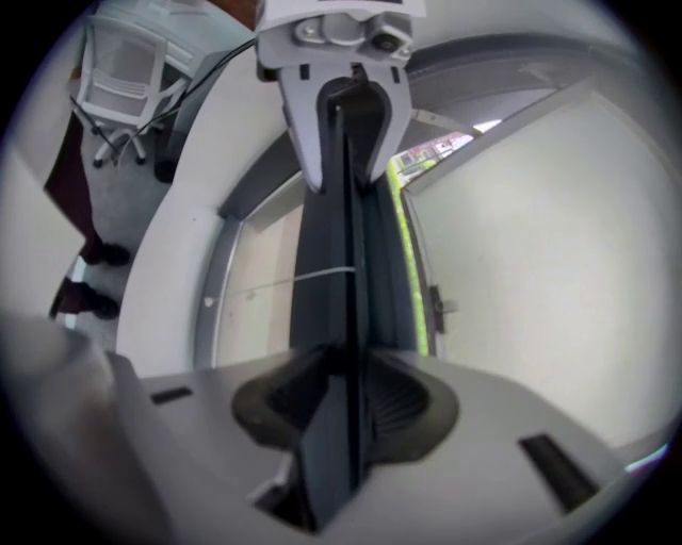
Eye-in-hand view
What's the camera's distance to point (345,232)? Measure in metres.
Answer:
I'd say 0.14m.
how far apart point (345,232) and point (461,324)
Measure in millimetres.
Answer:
Roughly 341mm in a straight line.
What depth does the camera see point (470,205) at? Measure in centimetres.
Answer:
34cm or so.
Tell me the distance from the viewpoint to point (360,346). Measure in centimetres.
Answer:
The depth is 11cm.
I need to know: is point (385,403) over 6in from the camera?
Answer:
no
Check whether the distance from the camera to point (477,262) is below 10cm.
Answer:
no
